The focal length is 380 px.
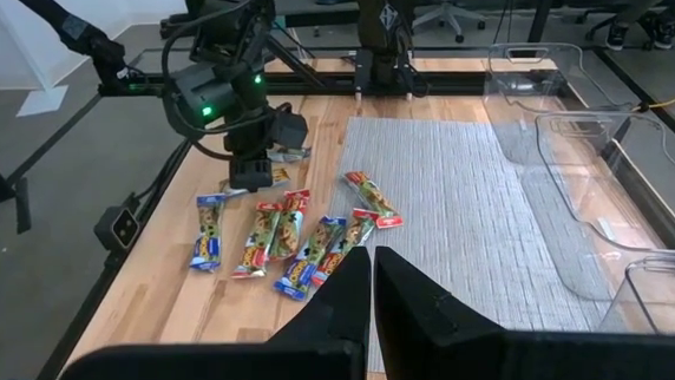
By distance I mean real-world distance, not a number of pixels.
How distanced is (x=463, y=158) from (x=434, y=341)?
2.086 ft

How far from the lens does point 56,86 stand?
2.756 meters

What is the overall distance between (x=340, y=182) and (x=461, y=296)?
25.8 cm

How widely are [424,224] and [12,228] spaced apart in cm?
203.4

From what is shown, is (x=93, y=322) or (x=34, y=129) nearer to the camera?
(x=93, y=322)

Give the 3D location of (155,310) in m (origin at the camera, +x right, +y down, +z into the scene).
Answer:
(-0.222, 0.147, 0.457)

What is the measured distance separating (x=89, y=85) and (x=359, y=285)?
3340mm

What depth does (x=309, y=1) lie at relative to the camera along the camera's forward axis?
44.39 inches

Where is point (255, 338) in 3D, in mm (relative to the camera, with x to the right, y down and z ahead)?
(-93, 168, 428)

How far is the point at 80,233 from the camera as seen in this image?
1.707m

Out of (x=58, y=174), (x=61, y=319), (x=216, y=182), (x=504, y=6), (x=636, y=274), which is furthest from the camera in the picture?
(x=504, y=6)

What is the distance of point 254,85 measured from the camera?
0.470 metres

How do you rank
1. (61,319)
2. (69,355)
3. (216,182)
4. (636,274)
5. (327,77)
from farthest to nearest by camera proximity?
(61,319) → (327,77) → (216,182) → (69,355) → (636,274)

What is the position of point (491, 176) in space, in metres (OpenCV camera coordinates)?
(0.250, -0.022, 0.619)

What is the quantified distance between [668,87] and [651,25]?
0.843 metres

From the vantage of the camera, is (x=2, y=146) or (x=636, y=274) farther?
(x=2, y=146)

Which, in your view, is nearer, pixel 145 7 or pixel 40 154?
pixel 40 154

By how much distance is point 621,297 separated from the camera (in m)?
0.370

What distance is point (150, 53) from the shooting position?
3120 mm

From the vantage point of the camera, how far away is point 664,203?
21.00 inches

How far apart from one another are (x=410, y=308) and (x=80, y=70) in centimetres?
364.9

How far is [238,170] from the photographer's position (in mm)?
498

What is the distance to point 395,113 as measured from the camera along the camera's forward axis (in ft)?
2.517
